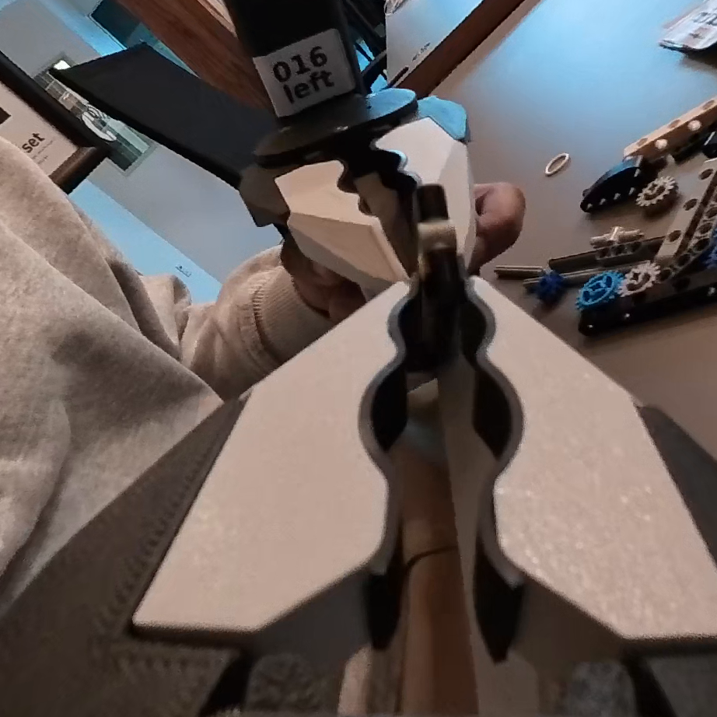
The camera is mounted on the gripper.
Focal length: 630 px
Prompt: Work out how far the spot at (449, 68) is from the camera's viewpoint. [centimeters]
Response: 75.6

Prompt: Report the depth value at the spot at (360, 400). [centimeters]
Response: 9.6

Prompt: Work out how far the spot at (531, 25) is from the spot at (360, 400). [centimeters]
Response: 63.9

